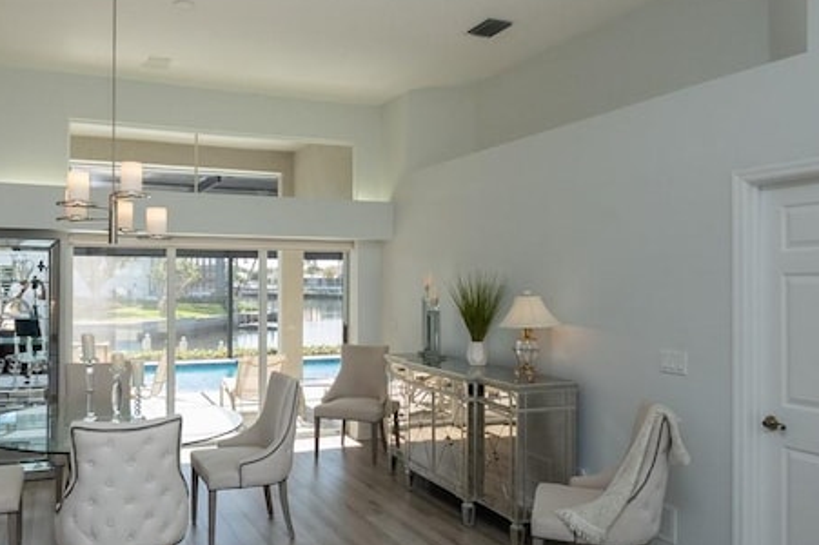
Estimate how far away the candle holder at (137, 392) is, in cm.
489.3
